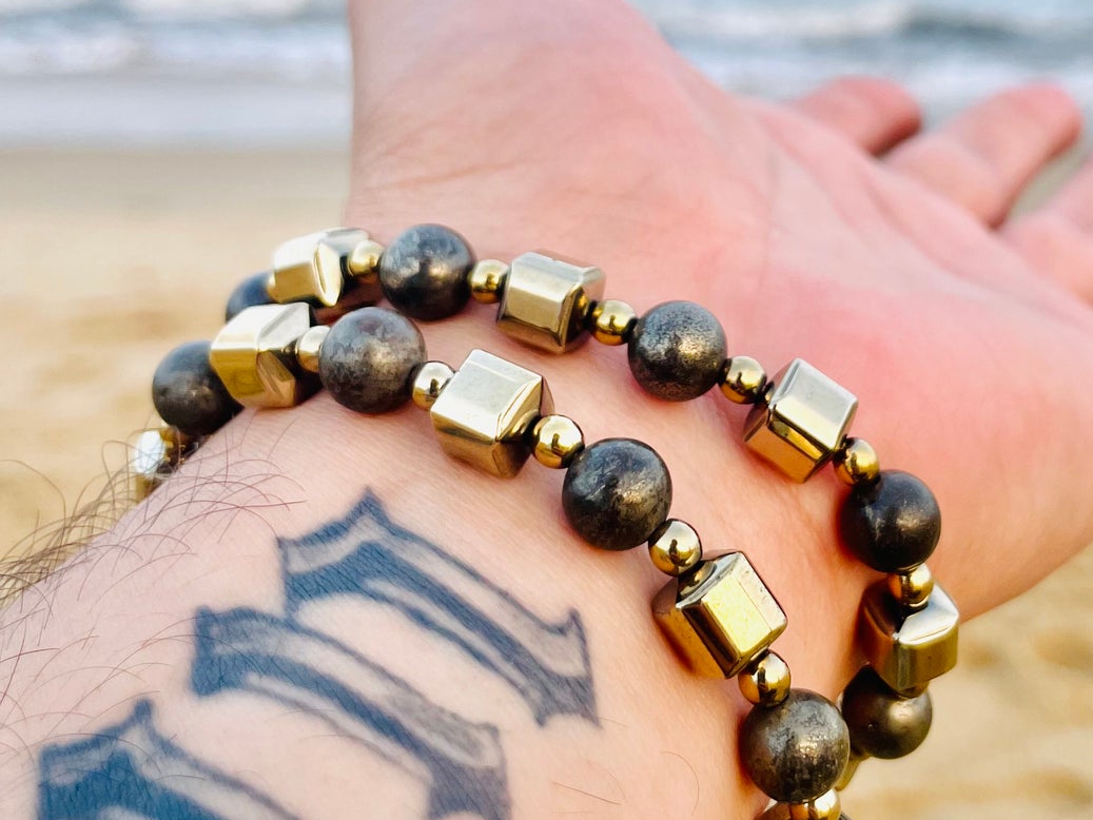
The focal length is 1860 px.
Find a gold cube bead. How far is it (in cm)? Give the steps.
Position in the image: (720, 616)
Edges: (650, 605), (786, 624)
Size in pixels = sqrt((786 - 650)^2 + (624 - 605)^2) = 137 px
Physical size: about 1.1 cm
Depth = focal length * physical size / size in pixels = 1860 * 1.1 / 137 = 14.9 cm
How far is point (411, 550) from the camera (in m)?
0.149
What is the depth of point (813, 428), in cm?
16.1
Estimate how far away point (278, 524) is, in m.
0.150
